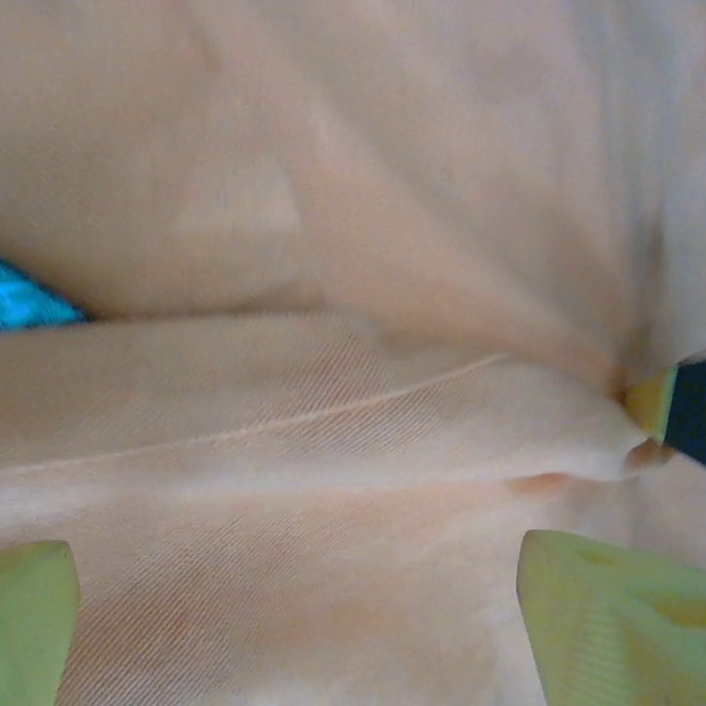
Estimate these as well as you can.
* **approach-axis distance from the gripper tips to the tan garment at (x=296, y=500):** 6 cm
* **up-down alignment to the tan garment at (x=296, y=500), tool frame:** down 4 cm
